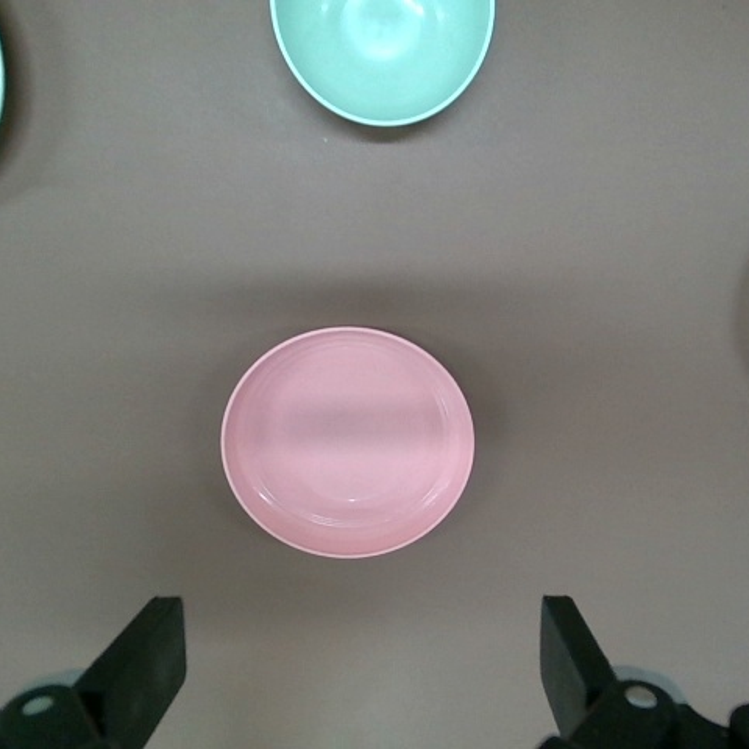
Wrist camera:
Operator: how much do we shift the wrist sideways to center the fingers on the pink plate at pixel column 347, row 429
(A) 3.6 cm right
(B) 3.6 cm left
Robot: B
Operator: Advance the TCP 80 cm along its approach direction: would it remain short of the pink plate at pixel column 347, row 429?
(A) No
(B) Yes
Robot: A
